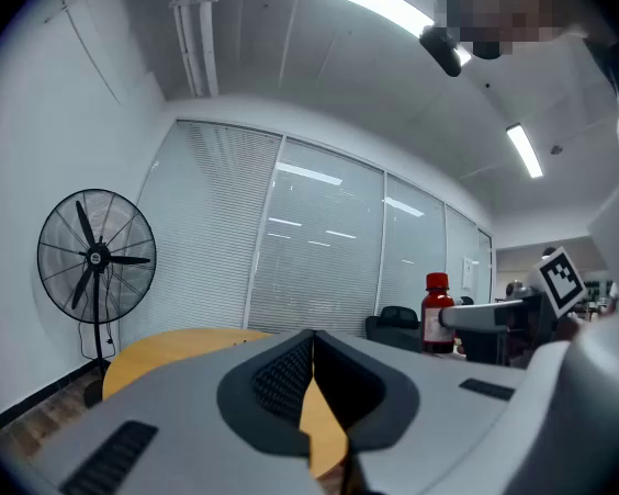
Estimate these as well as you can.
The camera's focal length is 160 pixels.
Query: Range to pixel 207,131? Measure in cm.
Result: About 118.6 cm.
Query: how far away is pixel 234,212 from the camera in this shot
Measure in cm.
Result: About 118.0 cm.
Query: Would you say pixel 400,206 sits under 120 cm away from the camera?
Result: No.
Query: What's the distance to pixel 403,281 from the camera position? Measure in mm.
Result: About 1517 mm.
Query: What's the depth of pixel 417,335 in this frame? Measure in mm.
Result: About 1127 mm.
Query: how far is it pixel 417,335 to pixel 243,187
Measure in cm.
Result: About 185.9 cm.
